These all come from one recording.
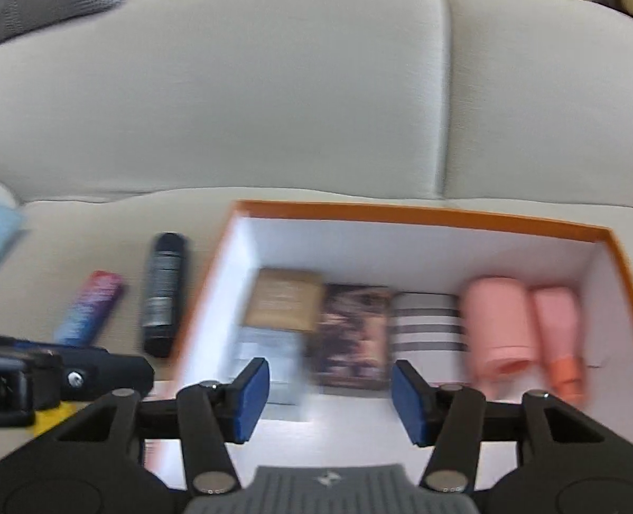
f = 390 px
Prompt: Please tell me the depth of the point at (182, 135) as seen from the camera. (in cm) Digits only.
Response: 43.0

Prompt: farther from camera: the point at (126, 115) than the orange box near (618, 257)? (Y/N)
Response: Y

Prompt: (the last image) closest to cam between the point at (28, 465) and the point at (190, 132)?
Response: point at (28, 465)

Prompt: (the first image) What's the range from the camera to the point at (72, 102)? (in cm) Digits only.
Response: 43.4

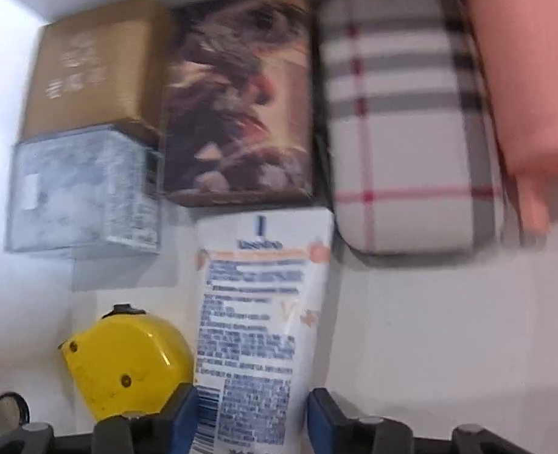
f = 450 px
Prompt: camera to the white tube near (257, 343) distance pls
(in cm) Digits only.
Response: 14.2

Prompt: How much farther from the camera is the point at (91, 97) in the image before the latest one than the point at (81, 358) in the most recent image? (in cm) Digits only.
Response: 26.2

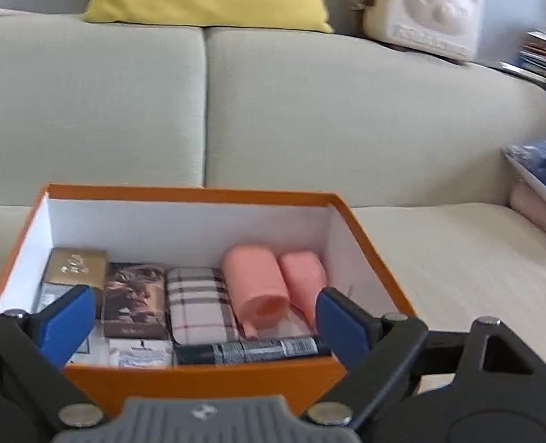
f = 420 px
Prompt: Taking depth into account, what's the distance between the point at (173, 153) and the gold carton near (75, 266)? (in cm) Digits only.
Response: 24.7

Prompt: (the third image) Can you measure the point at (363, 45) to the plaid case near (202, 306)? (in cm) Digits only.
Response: 48.6

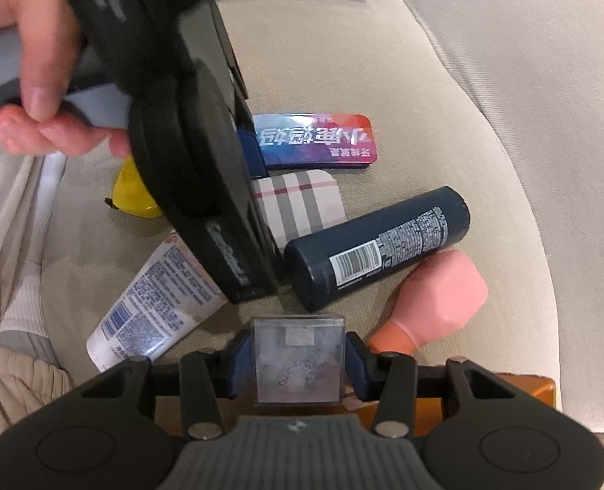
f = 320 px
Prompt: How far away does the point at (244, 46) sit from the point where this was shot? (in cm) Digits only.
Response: 18.8

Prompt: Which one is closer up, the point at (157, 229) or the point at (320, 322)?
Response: point at (320, 322)

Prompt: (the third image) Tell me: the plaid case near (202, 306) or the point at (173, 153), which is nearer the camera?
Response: plaid case near (202, 306)

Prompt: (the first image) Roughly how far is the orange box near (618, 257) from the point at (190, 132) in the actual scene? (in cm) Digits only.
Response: 43.8

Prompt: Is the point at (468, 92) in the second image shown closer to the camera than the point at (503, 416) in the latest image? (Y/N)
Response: N

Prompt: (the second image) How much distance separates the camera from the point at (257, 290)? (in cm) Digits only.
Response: 14.2

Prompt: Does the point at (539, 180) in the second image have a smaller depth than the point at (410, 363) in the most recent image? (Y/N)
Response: N

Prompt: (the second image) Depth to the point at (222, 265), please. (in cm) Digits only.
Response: 14.8

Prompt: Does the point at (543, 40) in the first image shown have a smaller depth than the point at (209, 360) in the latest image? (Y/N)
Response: N

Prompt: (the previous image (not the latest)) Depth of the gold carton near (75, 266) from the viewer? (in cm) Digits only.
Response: 30.7

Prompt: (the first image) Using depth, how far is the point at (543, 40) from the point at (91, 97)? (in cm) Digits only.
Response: 55.2

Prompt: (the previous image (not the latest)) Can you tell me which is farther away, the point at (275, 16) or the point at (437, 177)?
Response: point at (437, 177)

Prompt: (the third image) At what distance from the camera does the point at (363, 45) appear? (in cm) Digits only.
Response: 60.7

